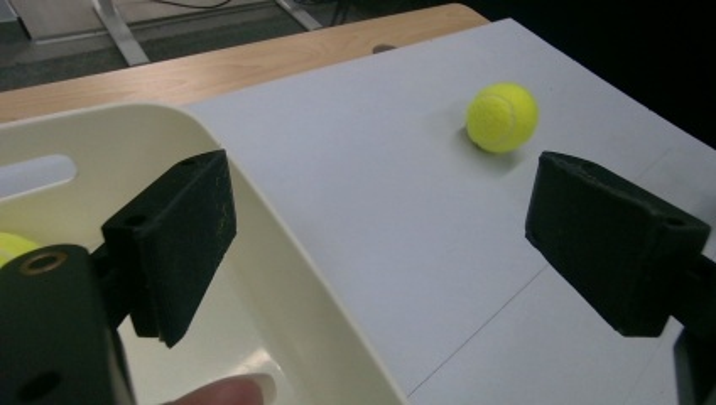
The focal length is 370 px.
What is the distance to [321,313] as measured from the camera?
160 millimetres

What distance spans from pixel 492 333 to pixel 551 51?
1.583ft

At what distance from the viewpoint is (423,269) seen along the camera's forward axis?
27.3 cm

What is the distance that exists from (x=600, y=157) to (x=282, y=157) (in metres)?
0.351

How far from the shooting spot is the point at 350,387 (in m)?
0.159

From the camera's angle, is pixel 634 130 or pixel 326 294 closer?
pixel 326 294

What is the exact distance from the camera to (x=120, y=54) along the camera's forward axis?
1.413 metres

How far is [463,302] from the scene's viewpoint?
0.859ft

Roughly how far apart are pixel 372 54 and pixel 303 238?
280mm

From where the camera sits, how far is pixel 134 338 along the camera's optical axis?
20.5cm

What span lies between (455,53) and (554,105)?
14.4cm

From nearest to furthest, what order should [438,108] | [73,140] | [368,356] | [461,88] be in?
1. [368,356]
2. [73,140]
3. [438,108]
4. [461,88]

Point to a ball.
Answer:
(14, 247)

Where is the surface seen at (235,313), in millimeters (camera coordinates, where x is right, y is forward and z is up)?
(-75, 225, -68)

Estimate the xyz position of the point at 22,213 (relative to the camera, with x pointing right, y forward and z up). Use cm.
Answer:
(-18.0, 19.5, -0.6)

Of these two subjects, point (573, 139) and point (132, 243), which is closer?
point (132, 243)

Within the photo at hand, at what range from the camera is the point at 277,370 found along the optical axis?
21.0 cm

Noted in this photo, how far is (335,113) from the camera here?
1.194 feet
